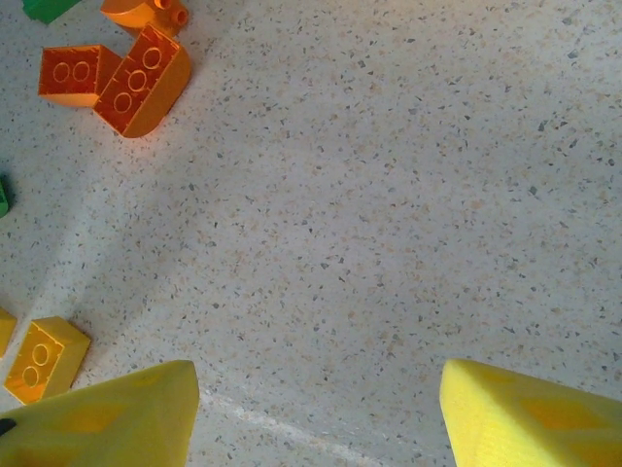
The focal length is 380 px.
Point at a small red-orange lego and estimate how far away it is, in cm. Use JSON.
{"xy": [74, 77], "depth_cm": 23.8}
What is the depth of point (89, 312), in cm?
25.2
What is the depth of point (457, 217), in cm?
19.2
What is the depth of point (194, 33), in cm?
24.1
